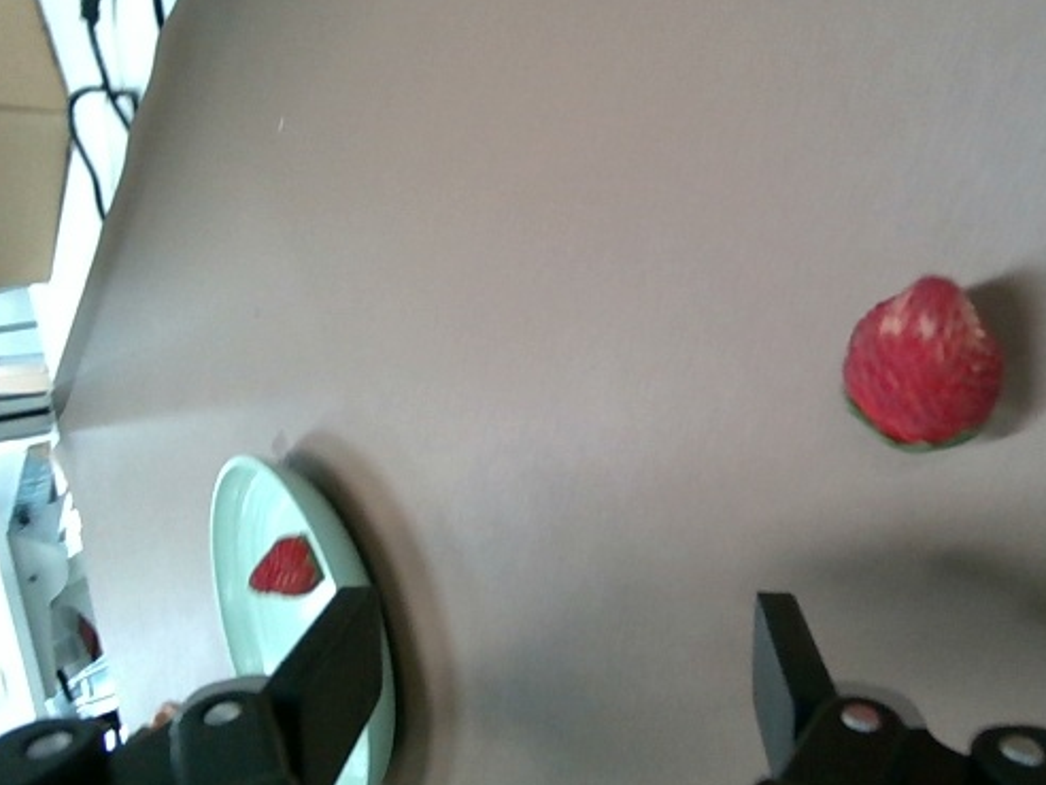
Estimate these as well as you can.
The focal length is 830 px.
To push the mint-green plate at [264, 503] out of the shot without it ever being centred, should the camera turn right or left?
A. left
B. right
B. right
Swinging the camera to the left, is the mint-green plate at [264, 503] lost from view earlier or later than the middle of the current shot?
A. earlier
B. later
B. later
